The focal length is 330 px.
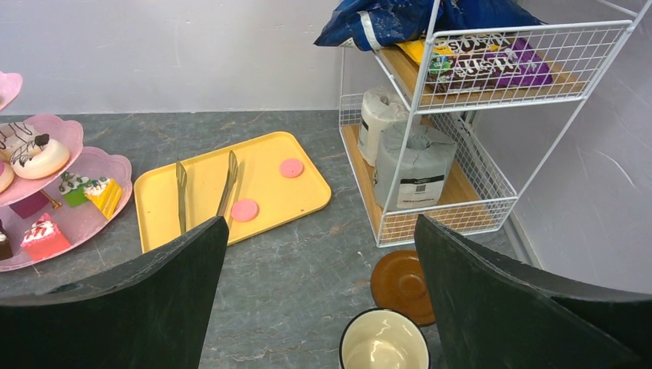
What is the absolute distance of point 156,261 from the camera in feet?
0.310

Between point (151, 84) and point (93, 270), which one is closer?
point (93, 270)

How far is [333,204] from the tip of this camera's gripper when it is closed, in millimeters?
417

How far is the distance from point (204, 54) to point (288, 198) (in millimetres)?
359

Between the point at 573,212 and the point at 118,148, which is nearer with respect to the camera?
the point at 573,212

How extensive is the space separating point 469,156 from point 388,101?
0.569 feet

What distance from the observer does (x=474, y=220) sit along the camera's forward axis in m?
0.518

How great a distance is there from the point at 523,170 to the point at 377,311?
352mm

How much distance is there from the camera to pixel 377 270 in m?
0.469

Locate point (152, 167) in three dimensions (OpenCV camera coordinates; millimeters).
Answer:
(-329, -33, 631)

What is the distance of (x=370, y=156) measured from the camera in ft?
1.938

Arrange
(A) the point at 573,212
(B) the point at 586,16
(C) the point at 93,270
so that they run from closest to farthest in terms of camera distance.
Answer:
(B) the point at 586,16, (A) the point at 573,212, (C) the point at 93,270

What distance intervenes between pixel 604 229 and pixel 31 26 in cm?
100.6

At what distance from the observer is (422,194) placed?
0.492 metres

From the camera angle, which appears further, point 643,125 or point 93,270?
point 93,270

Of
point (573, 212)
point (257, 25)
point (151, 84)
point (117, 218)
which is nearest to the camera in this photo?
point (573, 212)

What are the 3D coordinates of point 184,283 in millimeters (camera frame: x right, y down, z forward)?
(-44, 31, 105)

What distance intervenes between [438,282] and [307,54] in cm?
63.5

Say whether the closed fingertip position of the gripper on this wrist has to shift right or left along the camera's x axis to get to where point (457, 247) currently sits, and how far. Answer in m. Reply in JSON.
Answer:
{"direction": "right", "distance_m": 0.044}

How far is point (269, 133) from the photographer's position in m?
0.701

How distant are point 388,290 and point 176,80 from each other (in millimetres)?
610

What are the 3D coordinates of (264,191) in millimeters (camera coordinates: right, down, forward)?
(-106, 11, 581)

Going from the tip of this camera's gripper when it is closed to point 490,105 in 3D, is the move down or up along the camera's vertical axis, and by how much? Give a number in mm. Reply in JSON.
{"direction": "up", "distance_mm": 99}

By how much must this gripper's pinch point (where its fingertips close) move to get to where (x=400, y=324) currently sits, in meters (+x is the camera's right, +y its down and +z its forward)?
(0.085, 0.133, 0.209)

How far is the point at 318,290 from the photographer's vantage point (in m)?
0.458

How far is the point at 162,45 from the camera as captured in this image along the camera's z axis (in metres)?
0.660

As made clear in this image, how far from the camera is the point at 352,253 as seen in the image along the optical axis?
19.63 inches
